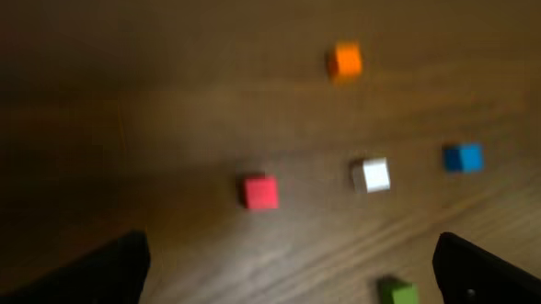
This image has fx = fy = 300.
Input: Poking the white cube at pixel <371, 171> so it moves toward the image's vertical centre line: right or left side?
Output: right
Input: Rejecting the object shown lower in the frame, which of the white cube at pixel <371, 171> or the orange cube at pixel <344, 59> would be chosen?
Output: the orange cube
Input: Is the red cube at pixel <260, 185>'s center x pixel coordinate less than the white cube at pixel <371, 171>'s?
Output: yes
